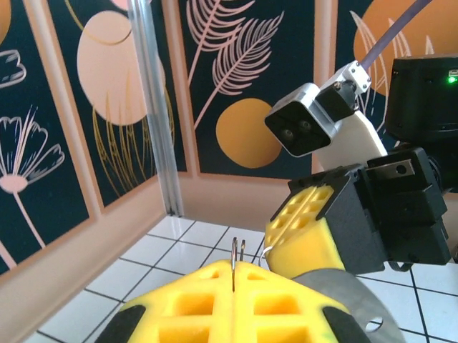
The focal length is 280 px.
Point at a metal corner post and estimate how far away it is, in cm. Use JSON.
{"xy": [140, 16], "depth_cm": 67.5}
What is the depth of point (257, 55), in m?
0.633
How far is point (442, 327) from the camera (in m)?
0.429
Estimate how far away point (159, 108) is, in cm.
76.2
